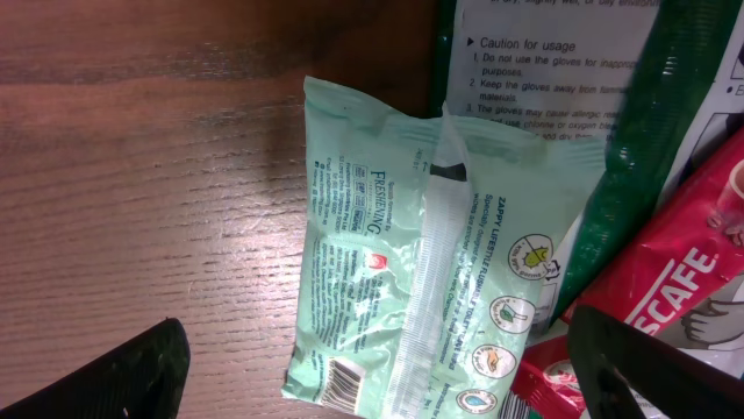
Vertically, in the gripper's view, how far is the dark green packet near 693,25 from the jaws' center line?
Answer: Up 7.4 cm
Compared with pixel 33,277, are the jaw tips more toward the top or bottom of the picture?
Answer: Bottom
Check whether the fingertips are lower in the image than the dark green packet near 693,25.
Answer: Yes
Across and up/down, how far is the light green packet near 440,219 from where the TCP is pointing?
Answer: Right 2.0 cm, then up 2.4 cm
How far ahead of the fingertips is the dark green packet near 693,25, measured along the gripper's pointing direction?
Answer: 4.2 cm
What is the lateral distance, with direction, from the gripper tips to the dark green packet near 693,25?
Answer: Right 8.8 cm
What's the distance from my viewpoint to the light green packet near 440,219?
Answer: 10.6 cm
